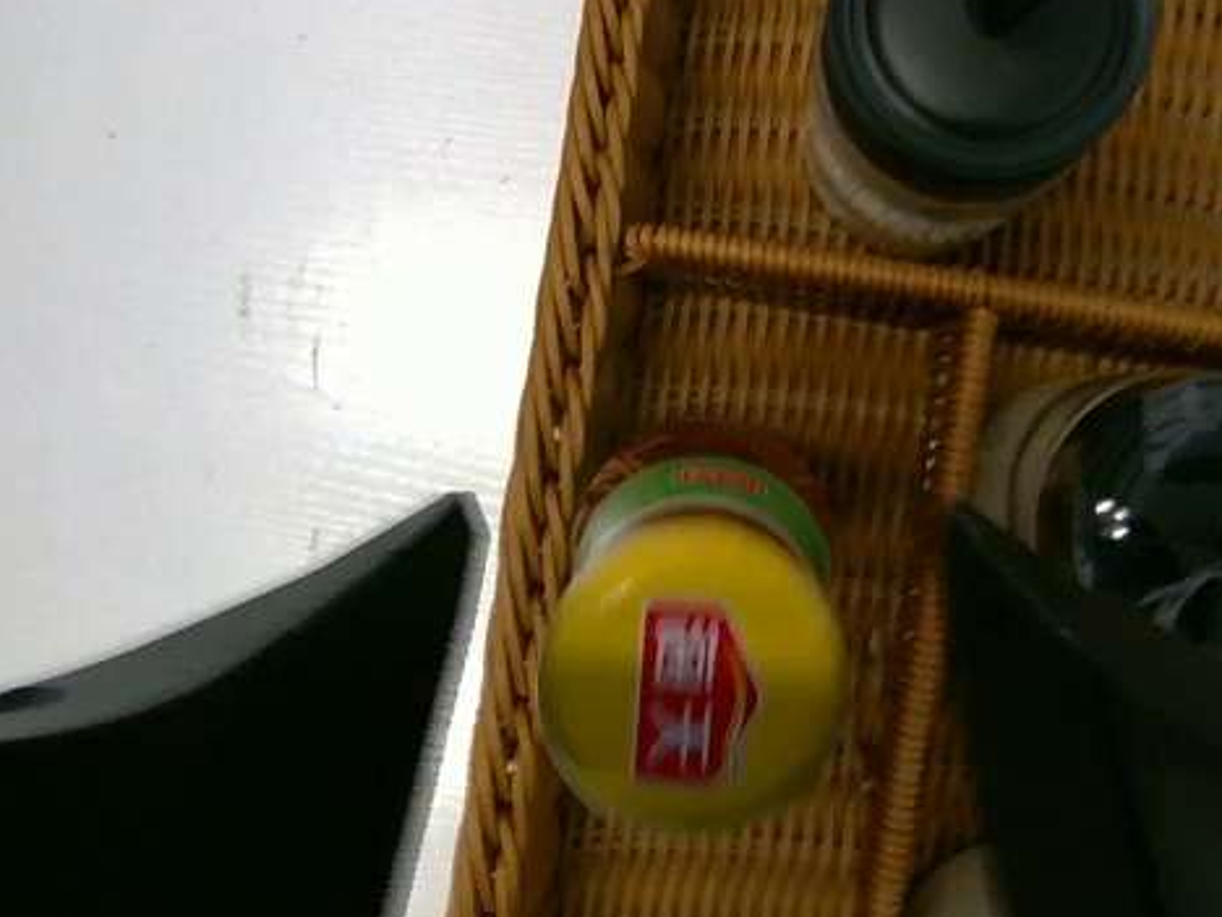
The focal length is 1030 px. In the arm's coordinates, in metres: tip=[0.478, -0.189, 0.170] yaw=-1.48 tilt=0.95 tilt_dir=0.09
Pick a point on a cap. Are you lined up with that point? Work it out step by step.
Cap: pixel (988, 24)
Going straight down, the gripper lands at: (702, 517)
Offset right in the image ≈ 0.048 m
Offset up in the image ≈ 0.087 m
Image right, in the arm's axes = (cos(yaw), sin(yaw)) = (cos(-1.48), sin(-1.48)) = (0.091, -0.996)
Image up, in the arm's axes = (-sin(yaw), cos(yaw)) = (0.996, 0.091)
Move = offset right × image right + offset up × image up = 0.048 × (0.091, -0.996) + 0.087 × (0.996, 0.091) = (0.091, -0.040) m
Target = tip + move = (0.478, -0.189) + (0.091, -0.040) = (0.569, -0.229) m
Length of the move = √(0.091² + (-0.040)²) = 0.099 m
Lined up (within 0.02 m)? 0.099 ≥ 0.02, so no
